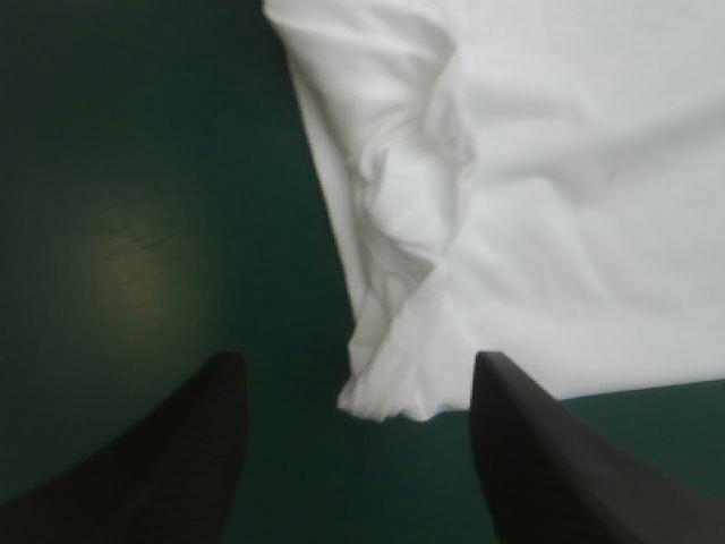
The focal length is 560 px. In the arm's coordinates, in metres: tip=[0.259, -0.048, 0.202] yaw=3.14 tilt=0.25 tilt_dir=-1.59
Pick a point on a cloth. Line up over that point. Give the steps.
Cloth: at (519, 153)
Spot straight below the gripper: (360, 288)
Error right in the image ≈ 0.068 m
Error up in the image ≈ 0.054 m
Image right, in the arm's axes = (cos(yaw), sin(yaw)) = (cos(3.14), sin(3.14)) = (-1.000, 0.002)
Image up, in the arm's axes = (-sin(yaw), cos(yaw)) = (-0.002, -1.000)
Move = error right · image right + error up · image up = 0.068 · (-1.000, 0.002) + 0.054 · (-0.002, -1.000) = (-0.068, -0.054) m
New position = tip + move = (0.259, -0.048) + (-0.068, -0.054) = (0.191, -0.102) m
Length of the move = √((-0.068)² + (-0.054)²) = 0.087 m
Lined up already (within 0.02 m)? 0.087 ≥ 0.02, so no
